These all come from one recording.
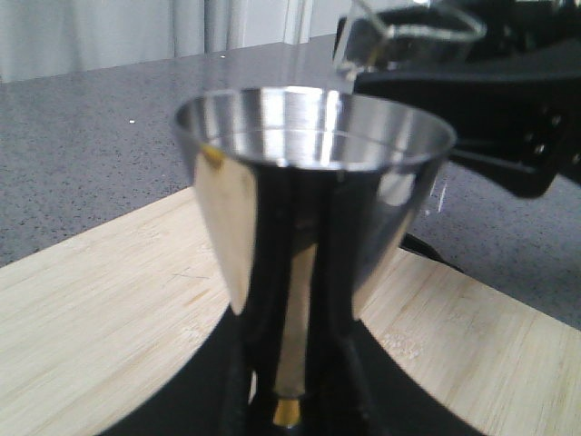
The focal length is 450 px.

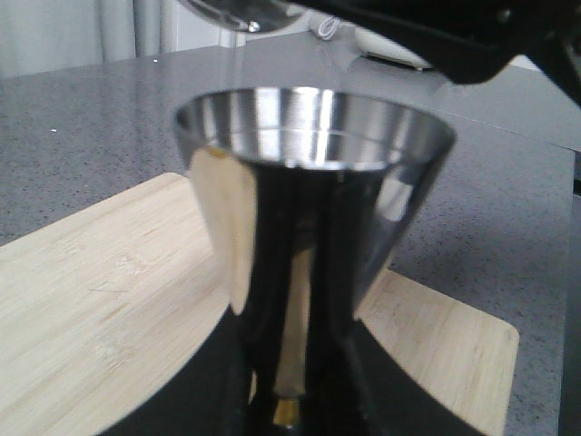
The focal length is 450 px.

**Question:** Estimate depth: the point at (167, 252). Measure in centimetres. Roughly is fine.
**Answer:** 28

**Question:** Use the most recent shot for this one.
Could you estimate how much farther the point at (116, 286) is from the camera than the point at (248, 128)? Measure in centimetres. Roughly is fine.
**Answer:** 14

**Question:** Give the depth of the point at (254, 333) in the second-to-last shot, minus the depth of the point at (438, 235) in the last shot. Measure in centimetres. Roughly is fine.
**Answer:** -30

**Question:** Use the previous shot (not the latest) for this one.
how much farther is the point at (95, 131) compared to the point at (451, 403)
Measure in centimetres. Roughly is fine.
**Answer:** 22

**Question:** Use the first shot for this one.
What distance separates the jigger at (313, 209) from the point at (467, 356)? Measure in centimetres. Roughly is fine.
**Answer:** 21

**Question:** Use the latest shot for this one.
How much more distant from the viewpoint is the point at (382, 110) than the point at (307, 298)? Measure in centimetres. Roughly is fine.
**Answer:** 4

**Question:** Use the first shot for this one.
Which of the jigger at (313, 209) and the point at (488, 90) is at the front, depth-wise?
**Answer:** jigger at (313, 209)

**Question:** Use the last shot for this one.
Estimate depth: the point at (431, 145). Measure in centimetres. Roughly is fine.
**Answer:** 10

